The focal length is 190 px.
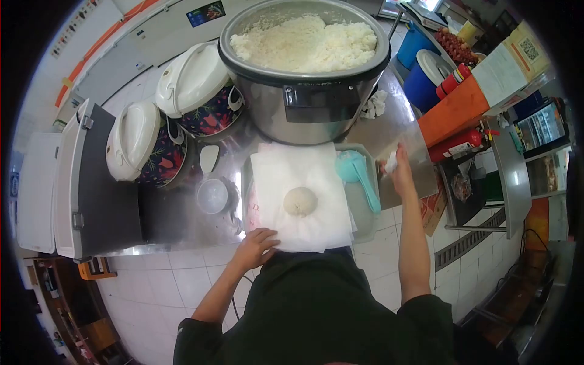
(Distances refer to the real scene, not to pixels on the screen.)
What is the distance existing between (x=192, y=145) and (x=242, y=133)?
0.200m

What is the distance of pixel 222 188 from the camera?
485 millimetres

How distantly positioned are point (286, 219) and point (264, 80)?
0.374 metres

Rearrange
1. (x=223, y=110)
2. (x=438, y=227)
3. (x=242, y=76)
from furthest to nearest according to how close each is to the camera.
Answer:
(x=438, y=227) > (x=223, y=110) > (x=242, y=76)

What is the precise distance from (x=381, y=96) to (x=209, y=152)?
61.6cm

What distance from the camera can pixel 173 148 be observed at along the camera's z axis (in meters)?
0.462

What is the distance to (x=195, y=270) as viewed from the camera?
129.8 cm

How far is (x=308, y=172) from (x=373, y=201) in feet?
0.676

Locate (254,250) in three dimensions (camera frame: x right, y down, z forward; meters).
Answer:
(-0.102, 0.143, 0.437)

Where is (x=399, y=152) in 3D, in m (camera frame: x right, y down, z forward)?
(0.255, -0.096, 0.403)

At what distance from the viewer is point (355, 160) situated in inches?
19.51

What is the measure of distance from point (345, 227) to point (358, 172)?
0.159m

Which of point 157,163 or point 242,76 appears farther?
point 157,163

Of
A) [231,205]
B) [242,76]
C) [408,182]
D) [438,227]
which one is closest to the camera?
[242,76]

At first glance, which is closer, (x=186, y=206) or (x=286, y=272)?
(x=286, y=272)

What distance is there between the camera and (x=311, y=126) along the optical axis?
506 millimetres

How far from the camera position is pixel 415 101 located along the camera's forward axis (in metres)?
1.284

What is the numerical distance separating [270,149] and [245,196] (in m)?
0.154

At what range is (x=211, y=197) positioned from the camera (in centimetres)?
52.4

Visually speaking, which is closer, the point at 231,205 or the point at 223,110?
the point at 223,110

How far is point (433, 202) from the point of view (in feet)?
4.443

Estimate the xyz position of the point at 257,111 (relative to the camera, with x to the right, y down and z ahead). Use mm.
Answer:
(-103, -214, 460)

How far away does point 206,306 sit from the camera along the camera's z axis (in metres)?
0.353
